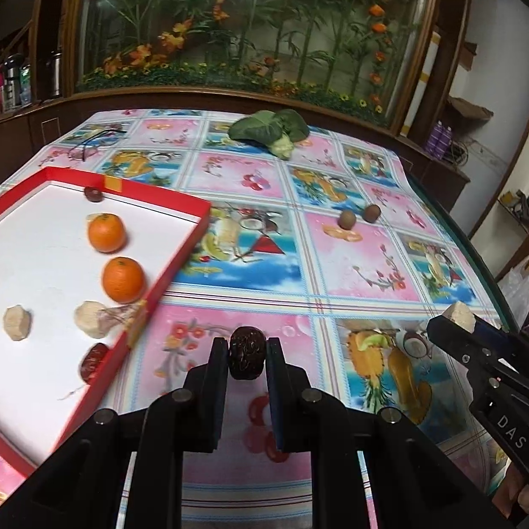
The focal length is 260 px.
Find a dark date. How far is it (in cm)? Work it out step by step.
Pixel: (246, 351)
Opposite edges: (247, 326), (247, 380)
Span in the image = 380 - 326 = 54 px
True span ≈ 2.6 cm
Depth = focal length · true span / span in the image = 260 · 2.6 / 54 = 12.5 cm
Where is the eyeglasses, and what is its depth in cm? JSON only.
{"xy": [96, 139], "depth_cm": 38.7}
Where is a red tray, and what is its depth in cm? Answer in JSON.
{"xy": [160, 283], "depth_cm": 17.4}
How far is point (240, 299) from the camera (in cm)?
20.5
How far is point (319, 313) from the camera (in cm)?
20.8
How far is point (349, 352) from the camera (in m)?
0.19
